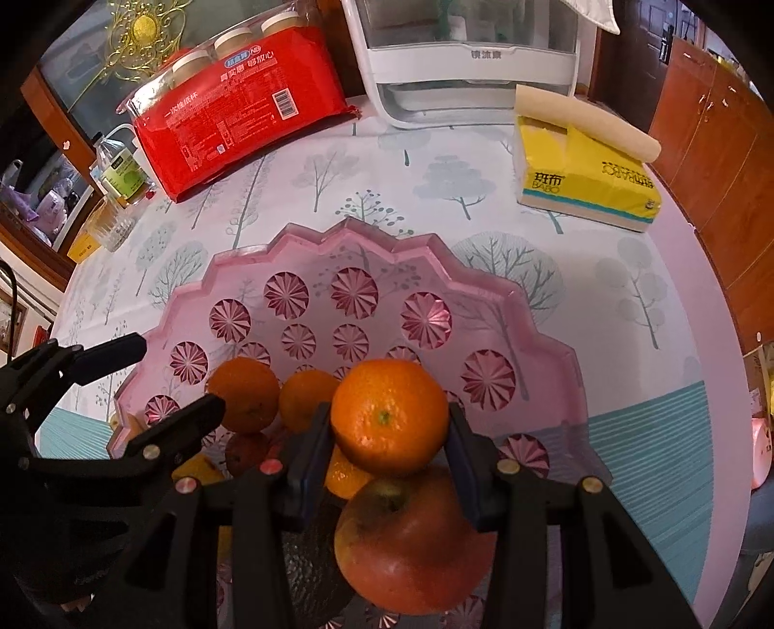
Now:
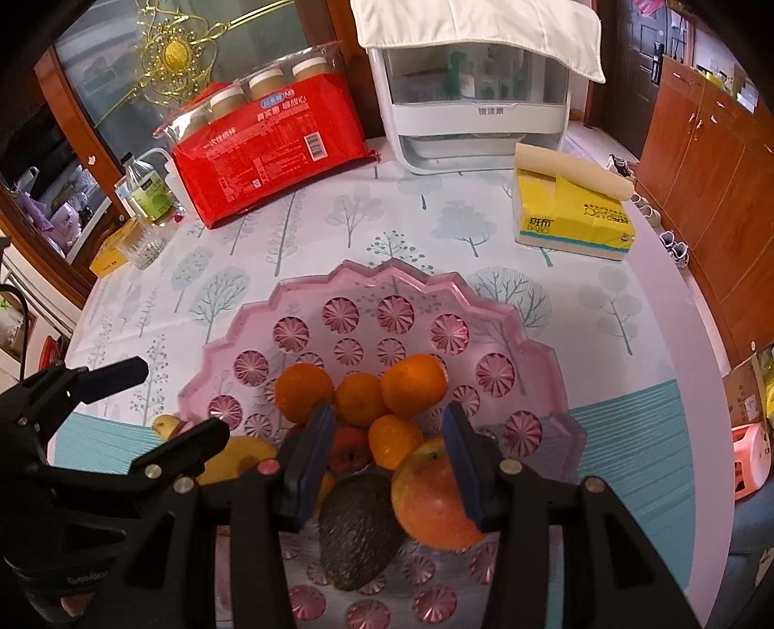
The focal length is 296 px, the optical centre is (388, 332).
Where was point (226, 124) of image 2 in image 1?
[187, 89]
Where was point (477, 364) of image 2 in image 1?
[463, 362]
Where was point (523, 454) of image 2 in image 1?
hidden
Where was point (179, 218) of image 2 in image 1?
[151, 194]
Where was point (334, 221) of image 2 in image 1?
[302, 183]
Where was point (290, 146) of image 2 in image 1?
[257, 105]
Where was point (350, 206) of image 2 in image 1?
[321, 165]
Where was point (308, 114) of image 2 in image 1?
[276, 69]
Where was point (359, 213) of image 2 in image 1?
[330, 172]
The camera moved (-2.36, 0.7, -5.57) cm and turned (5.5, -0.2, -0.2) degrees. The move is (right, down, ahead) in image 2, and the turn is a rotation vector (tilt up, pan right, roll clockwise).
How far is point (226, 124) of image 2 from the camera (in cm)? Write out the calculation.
In image 1: (187, 89)
Lens distortion: too large to triangulate
Depth ≈ 29.3 cm
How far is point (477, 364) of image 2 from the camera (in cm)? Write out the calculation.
In image 1: (463, 362)
Lens distortion: small
Without the rotation = (463, 362) rotated by (-5.5, 0.2, 0.2) degrees = (465, 391)
Shift in y = 391 - 364 = 27 px
Pixels from centre = 391 - 332 = 59 px
Depth = (focal length · move down - pixels from centre · move ahead) / shift = (296 · 0.7 - 59 · (-5.57)) / 27 = (207.2 - (-328.63)) / 27 = 535.83 / 27 = 19.8 cm
